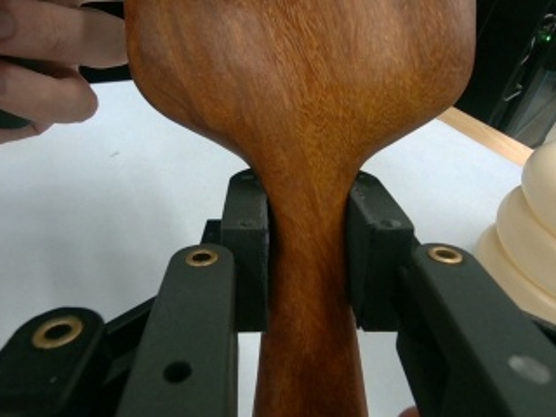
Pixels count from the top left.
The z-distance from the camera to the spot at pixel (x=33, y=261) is 23 centimeters.
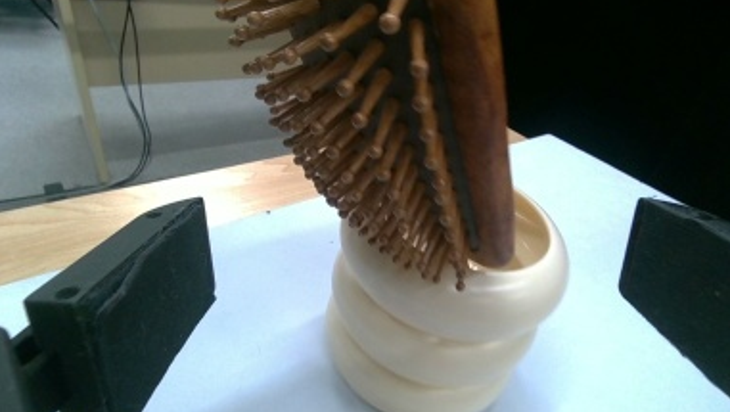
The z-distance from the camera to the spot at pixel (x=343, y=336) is 20 centimeters.
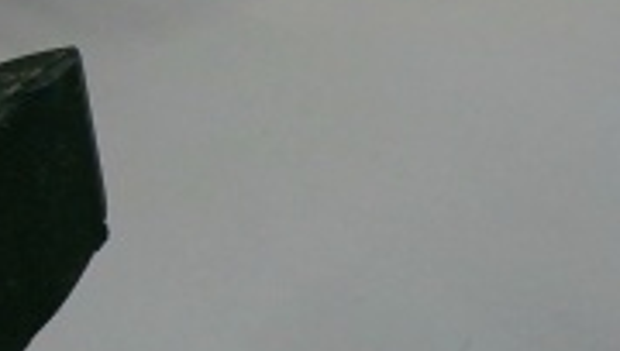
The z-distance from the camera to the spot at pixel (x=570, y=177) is 21 centimeters.
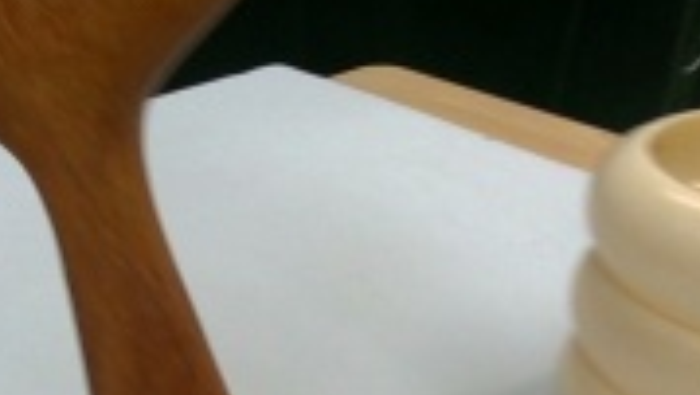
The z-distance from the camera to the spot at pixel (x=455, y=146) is 52 centimeters.
